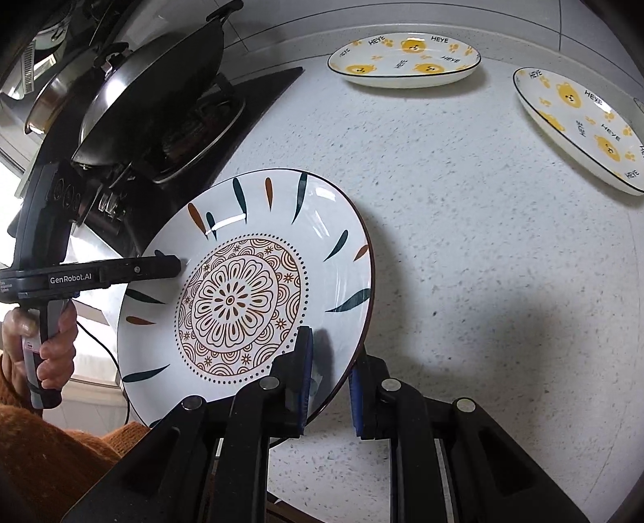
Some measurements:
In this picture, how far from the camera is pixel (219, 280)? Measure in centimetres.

The depth is 17.4 cm.

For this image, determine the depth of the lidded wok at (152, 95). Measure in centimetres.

About 18.9 cm.

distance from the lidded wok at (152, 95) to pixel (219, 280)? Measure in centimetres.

About 23.7 cm.

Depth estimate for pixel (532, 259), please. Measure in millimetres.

Looks like 115 mm.

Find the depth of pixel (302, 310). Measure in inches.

Its depth is about 5.6 in.

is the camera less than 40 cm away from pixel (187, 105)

yes

